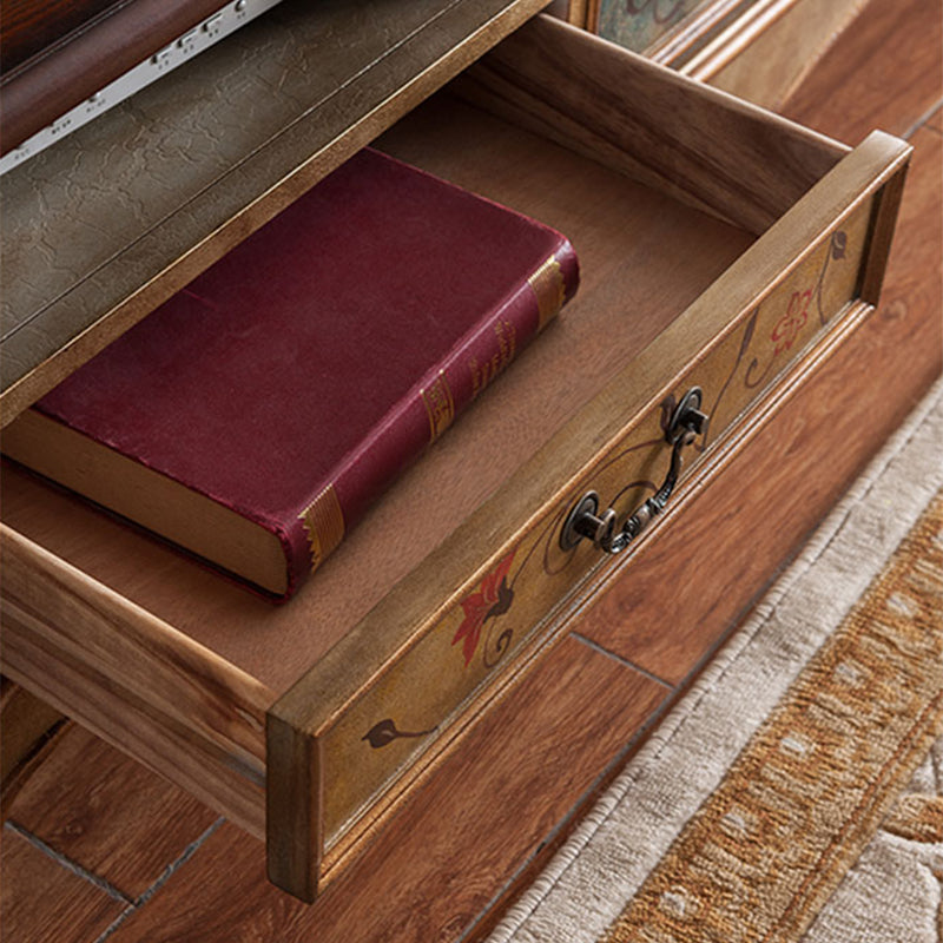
- Camera-to-spot at column 32, row 579 range?
- Approx. 0.873 m.
- Next, the distance between the red fabric book cover at pixel column 323, row 353 and the antique brass hardware at pixel column 653, row 506.
- Approx. 0.154 m.
- Quick one: depth of the antique brass hardware?
- Approx. 0.995 m.
- How much farther than the spot at column 243, row 688 is the red fabric book cover at pixel column 323, row 353 from the camera?
- Approx. 0.181 m.
- Quick check: how far is the spot at column 734, row 304 from the spot at column 32, row 579?
- Approx. 0.307 m.
- Report the depth value at the spot at column 734, row 304.
- Approx. 0.982 m.
